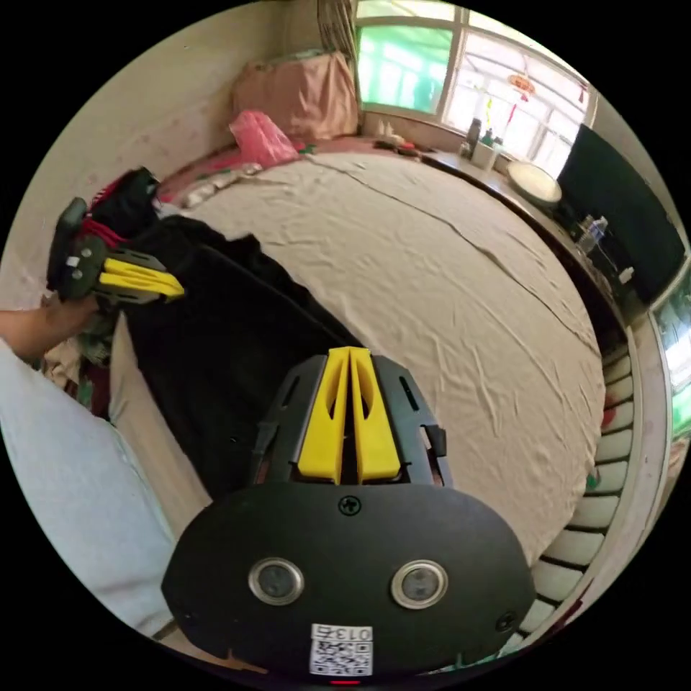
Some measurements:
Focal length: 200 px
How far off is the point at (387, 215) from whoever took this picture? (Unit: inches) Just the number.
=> 19.7
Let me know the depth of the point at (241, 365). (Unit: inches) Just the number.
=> 10.5
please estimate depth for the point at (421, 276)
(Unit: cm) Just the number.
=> 41.1
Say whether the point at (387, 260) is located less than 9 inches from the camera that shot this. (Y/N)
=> N
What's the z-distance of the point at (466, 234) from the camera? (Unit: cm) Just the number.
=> 50.0
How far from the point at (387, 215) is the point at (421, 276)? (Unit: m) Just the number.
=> 0.247
